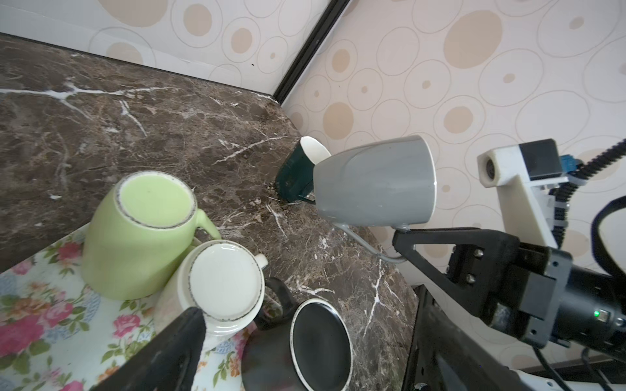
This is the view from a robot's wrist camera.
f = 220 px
Prompt: If someone pokes the left side of the black mug near column 298, row 346 from the camera's perspective, does it slide farther or closer with respect to the green mug near column 146, row 220?
Response: farther

Prompt: If a hook dragged the green mug near column 146, row 220 horizontally until it lined up with the picture's centre, would it move right or left?
Response: right

Prompt: Trimming the picture strip by strip from its bottom, does the white mug near column 218, row 281 survive longer than the grey mug near column 375, row 183?
Response: no

Prompt: If rows were numbered upward starting from the bottom edge, which of the black mug near column 298, row 346 or the grey mug near column 375, row 183 would be in a higher-numbered row?
Response: the grey mug

Prompt: Pushing the white mug near column 218, row 281 leftward: does that bring it nearer the image centre?
Response: no

Prompt: If this photo were mirrored left-to-right, would the white mug near column 218, row 281 appear on the right or left of the grey mug near column 375, row 183?
Response: right

